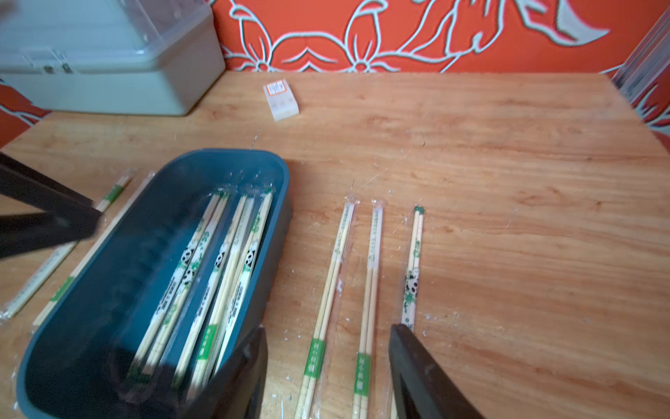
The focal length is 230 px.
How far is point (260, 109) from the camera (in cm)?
46.4
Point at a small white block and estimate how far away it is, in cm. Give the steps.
Position in the image: (280, 98)
Edge pixels: (268, 104), (293, 95)
Size in pixels = sqrt((293 - 268)^2 + (104 - 95)^2) = 27 px
Real size ≈ 4.9 cm
Depth = focal length * real size / size in pixels = 230 * 4.9 / 27 = 41.7 cm
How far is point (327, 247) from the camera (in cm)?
27.5
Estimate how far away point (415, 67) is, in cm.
48.1
